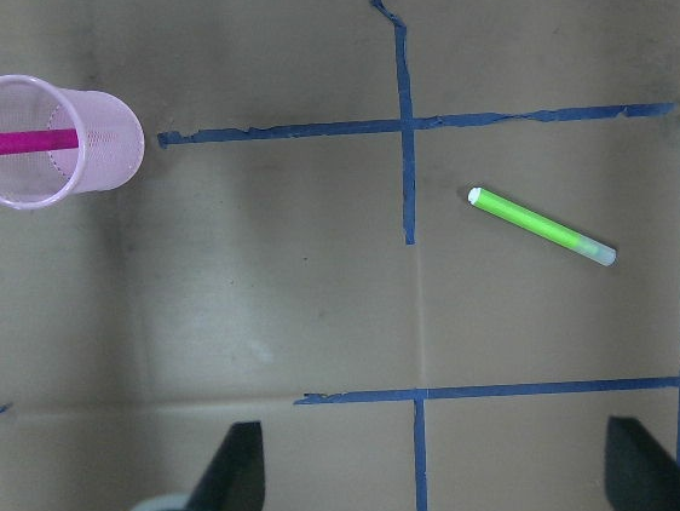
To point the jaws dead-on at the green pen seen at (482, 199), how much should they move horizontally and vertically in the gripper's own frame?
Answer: 6.4 centimetres right / 5.5 centimetres up
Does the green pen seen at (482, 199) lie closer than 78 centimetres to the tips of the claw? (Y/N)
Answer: Y
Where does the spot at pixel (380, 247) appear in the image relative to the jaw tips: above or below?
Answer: above
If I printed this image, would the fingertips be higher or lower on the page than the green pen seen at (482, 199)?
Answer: lower
